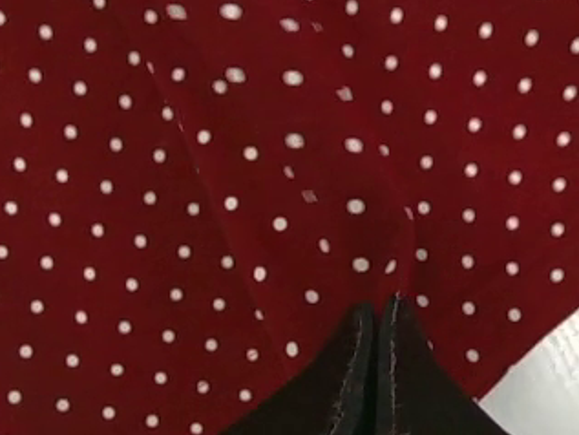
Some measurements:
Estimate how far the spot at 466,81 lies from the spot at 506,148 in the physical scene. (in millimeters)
My estimate is 21 millimeters.
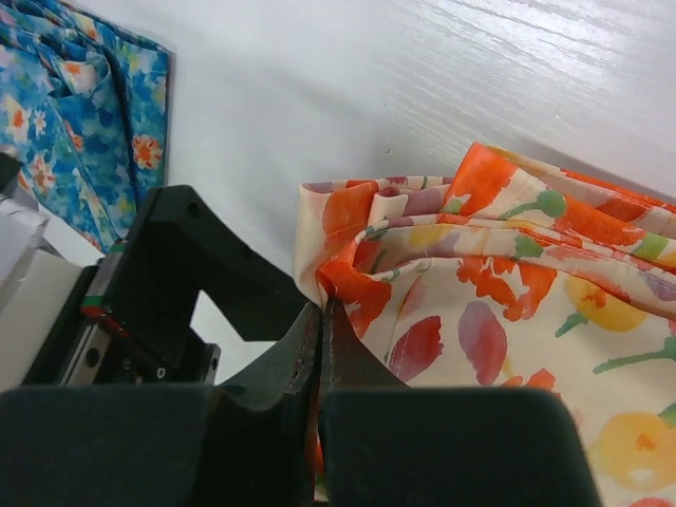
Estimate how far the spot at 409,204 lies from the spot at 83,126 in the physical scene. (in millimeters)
My estimate is 239 millimeters.
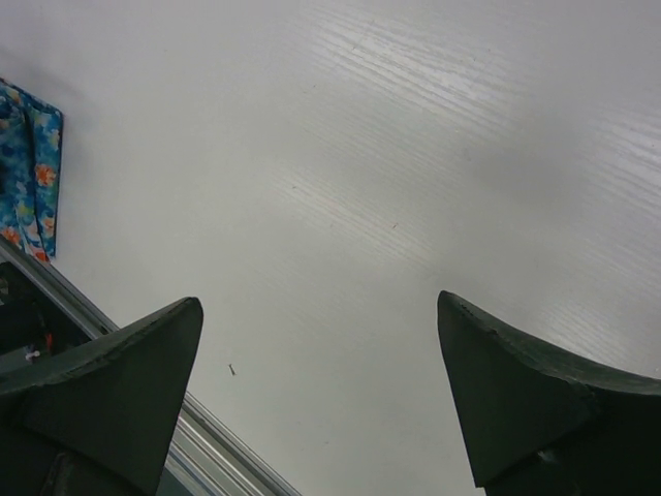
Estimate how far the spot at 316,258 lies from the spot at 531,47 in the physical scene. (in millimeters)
My estimate is 196 millimeters.
